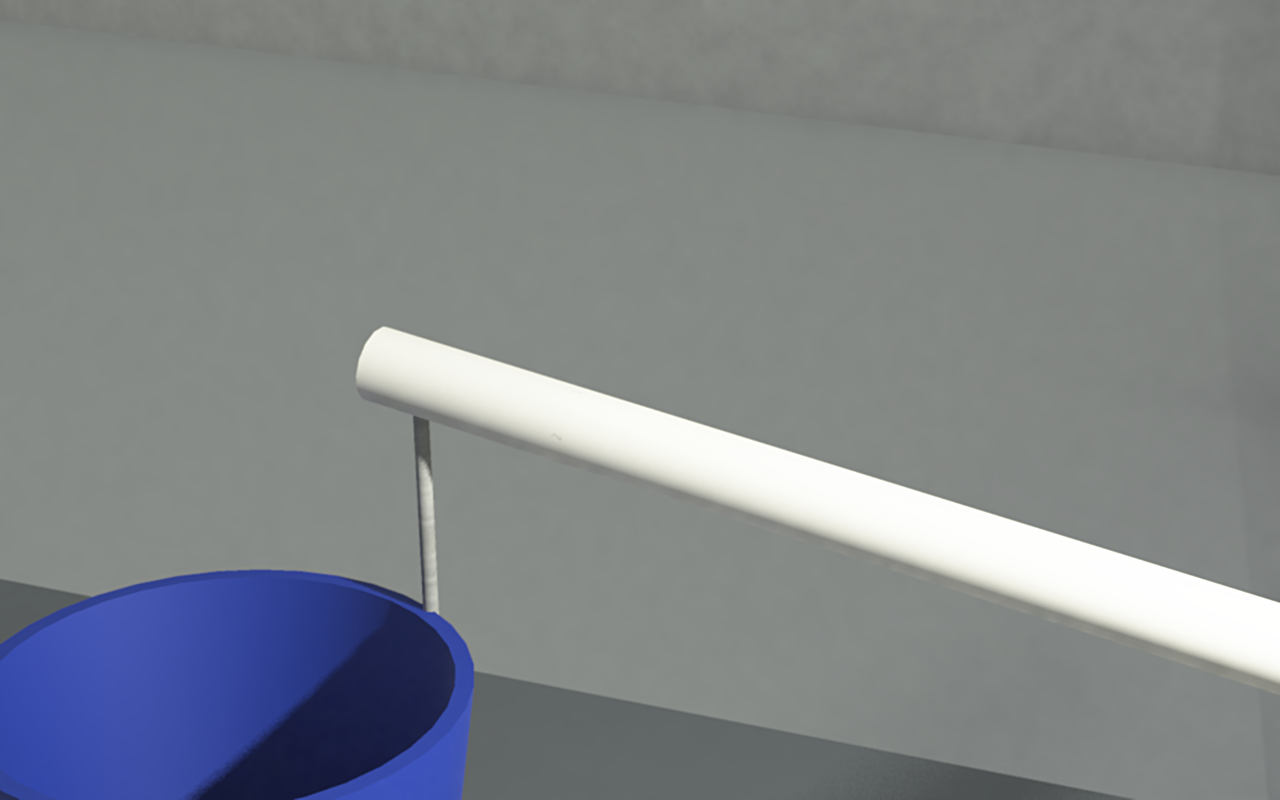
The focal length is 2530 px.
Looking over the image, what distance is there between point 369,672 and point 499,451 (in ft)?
8.094

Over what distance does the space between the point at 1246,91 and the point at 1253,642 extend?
3.546 m

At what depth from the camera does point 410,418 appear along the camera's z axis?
2994 mm

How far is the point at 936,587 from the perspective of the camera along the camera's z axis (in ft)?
8.451

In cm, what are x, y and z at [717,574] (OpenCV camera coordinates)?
(8.0, 18.0, 260.9)

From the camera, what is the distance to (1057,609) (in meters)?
0.368

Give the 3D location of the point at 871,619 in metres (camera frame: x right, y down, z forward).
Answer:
(0.230, 0.218, 2.514)

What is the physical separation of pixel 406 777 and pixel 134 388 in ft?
9.087

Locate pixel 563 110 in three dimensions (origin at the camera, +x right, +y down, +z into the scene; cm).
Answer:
(-12.6, -47.6, 416.3)

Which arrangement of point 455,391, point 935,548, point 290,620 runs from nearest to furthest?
point 935,548, point 455,391, point 290,620

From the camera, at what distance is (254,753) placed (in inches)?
17.68

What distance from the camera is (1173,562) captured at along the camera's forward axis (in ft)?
8.598

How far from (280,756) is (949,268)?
3.043m

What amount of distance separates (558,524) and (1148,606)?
2.369m

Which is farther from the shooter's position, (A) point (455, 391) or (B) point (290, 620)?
(B) point (290, 620)

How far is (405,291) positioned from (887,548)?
303.8 centimetres

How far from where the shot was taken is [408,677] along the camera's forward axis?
0.431 m

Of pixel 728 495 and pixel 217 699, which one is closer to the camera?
pixel 728 495

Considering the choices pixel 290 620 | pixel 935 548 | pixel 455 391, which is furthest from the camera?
pixel 290 620

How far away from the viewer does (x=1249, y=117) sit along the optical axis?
3.784 meters

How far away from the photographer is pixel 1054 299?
10.923ft

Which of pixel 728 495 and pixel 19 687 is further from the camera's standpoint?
pixel 19 687

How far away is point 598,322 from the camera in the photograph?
128.92 inches
